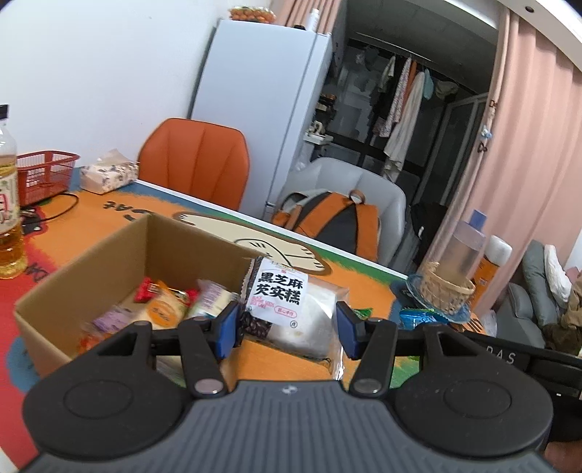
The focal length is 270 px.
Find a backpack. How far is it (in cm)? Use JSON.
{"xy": [334, 219], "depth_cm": 86.6}
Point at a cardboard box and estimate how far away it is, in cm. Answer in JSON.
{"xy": [156, 247], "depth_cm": 29.8}
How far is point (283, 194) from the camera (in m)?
0.991
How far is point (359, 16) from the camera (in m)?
1.880
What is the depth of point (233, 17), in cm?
92.3
